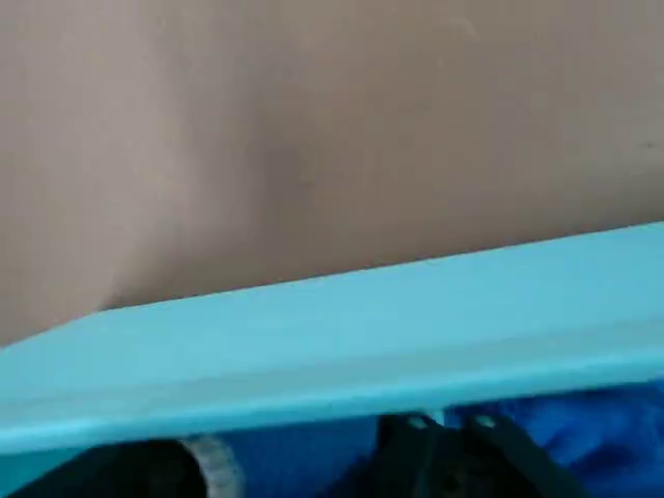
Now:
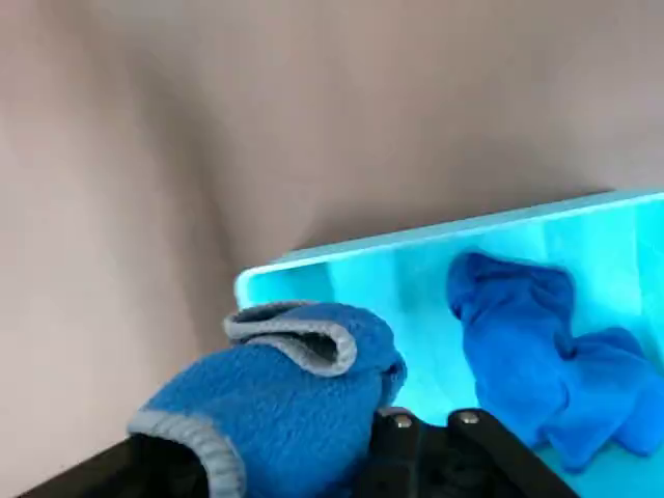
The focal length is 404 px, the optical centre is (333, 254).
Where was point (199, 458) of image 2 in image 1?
on the gripper
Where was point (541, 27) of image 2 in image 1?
out of view
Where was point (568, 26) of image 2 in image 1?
out of view
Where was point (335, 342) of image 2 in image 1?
moved
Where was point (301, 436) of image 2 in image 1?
moved
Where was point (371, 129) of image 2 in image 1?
[256, 16]
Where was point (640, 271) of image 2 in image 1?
out of view
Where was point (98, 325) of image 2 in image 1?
out of view
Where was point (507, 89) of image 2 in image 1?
out of view
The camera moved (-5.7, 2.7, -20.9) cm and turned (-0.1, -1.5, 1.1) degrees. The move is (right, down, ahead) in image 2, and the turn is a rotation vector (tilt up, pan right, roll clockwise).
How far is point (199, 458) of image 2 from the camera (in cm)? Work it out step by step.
In image 1: it moves with the camera, so can't triangulate
Depth by eye ≈ 8.9 cm
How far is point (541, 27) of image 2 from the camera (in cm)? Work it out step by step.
In image 1: out of view, so can't triangulate
Depth by eye ≈ 31.8 cm
